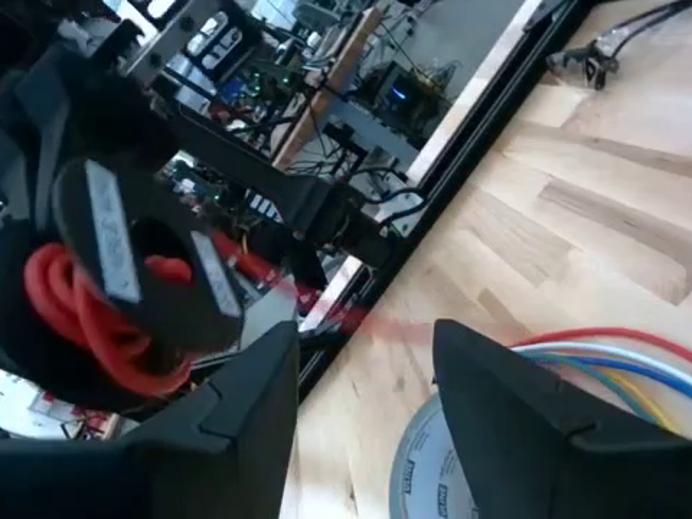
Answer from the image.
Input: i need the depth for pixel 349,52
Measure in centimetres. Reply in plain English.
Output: 189.0 centimetres or so.
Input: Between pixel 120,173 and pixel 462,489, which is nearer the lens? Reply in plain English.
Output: Pixel 120,173 is closest.
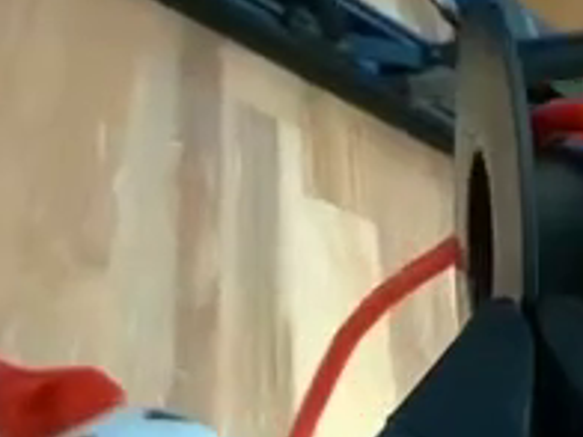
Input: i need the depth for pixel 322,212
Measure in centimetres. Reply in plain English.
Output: 45.0 centimetres or so.
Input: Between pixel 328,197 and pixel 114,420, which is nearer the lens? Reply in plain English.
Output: Pixel 114,420 is closest.
